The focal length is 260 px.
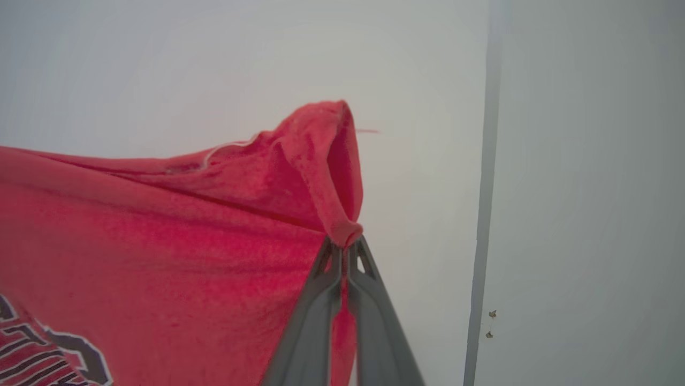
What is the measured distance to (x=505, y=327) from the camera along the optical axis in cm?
32.4

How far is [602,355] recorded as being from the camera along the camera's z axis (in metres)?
0.321

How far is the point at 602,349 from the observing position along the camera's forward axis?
31.9 centimetres

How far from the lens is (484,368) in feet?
1.100
